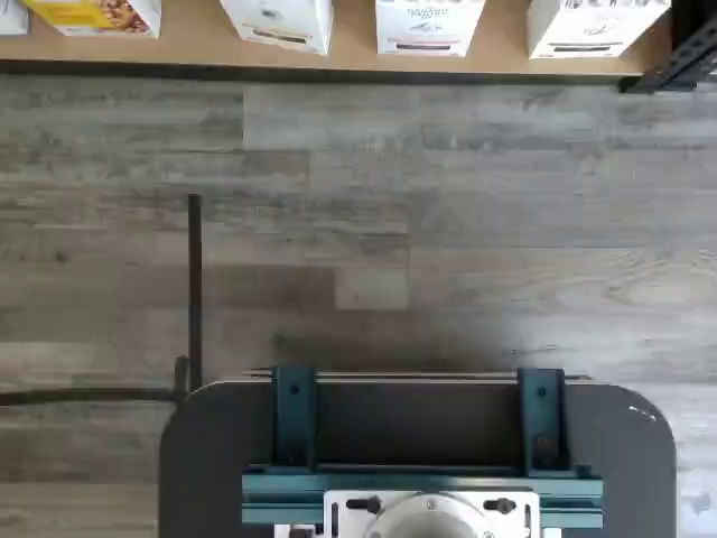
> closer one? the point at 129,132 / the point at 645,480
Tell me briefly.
The point at 645,480, by the look of it.
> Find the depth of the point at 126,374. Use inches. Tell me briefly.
39in from the camera.
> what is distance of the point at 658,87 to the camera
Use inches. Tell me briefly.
I'd estimate 37in.
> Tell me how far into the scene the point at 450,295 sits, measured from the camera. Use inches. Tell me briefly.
Around 39in.
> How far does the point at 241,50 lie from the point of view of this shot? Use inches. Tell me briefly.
Its depth is about 36in.
